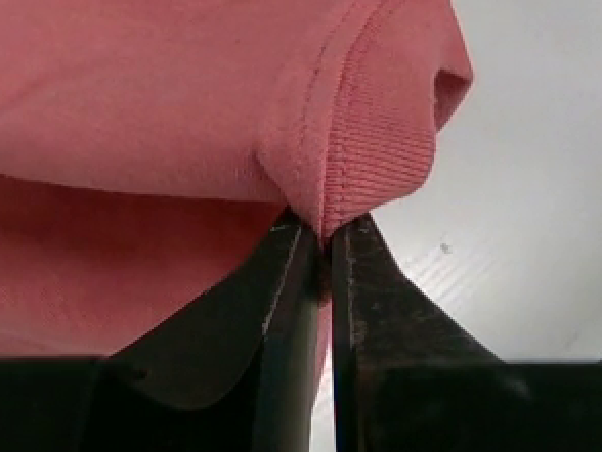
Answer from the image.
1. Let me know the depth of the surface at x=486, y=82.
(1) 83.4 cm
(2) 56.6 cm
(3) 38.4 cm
3
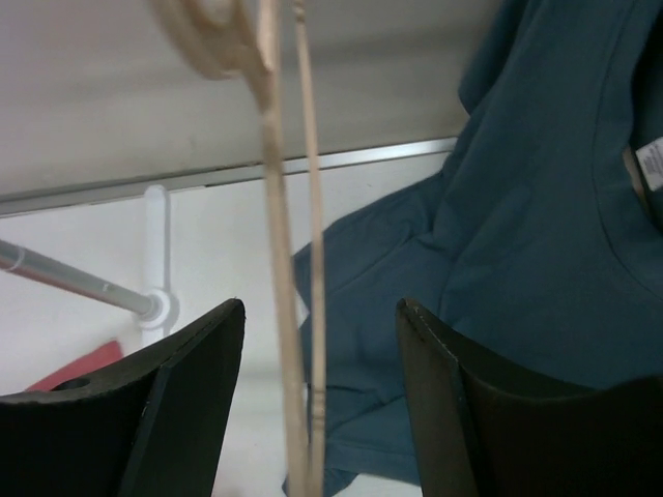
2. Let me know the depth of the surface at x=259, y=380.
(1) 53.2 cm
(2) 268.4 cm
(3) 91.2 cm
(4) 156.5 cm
1
